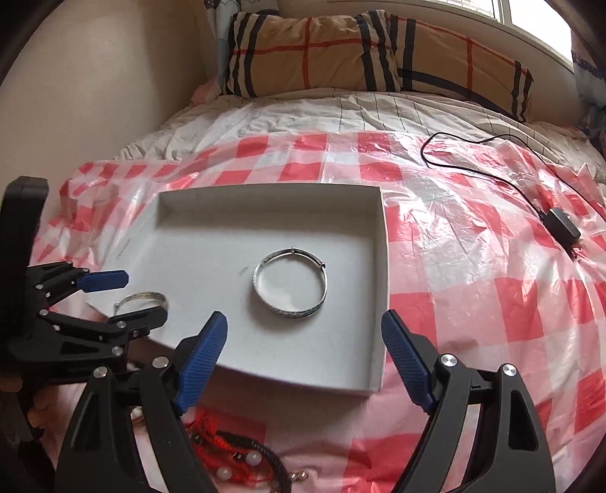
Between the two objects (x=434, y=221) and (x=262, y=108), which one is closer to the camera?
(x=434, y=221)

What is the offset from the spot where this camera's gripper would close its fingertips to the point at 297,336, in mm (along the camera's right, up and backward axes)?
(-7, -25, -39)

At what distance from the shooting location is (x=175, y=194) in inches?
11.04

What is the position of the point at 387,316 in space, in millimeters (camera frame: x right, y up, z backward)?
(41, -30, -106)

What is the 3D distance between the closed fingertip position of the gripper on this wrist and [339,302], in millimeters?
59

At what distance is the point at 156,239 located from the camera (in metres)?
0.264

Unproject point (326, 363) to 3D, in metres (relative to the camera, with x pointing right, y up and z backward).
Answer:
(0.015, -0.077, -0.152)

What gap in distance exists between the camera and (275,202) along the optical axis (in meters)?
0.258

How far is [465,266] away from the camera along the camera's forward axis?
162mm

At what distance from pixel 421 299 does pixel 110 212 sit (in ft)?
1.438

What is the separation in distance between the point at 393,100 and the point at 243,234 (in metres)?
0.583

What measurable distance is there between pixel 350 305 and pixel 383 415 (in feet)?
0.293

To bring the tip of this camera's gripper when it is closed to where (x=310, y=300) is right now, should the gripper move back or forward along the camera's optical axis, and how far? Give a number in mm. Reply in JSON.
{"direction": "forward", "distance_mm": 56}

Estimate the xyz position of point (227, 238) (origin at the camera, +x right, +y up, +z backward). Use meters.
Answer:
(-0.083, 0.017, -0.243)

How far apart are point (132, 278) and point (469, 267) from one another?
354mm

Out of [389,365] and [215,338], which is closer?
[215,338]

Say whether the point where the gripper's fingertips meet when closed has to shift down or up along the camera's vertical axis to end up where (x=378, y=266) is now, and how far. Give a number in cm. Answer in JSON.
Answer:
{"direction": "up", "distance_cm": 2.6}

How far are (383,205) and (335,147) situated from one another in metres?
0.215

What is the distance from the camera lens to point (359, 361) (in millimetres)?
149

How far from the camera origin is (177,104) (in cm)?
78.3

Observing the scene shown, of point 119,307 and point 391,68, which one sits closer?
point 119,307

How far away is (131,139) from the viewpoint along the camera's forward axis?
2.079 ft

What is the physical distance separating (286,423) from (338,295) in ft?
0.354

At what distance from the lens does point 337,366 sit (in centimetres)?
14.9

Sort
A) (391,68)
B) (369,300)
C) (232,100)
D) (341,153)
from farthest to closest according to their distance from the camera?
1. (232,100)
2. (391,68)
3. (341,153)
4. (369,300)

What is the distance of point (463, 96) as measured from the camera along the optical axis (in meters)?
0.496

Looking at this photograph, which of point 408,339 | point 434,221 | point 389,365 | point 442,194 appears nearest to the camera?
point 408,339
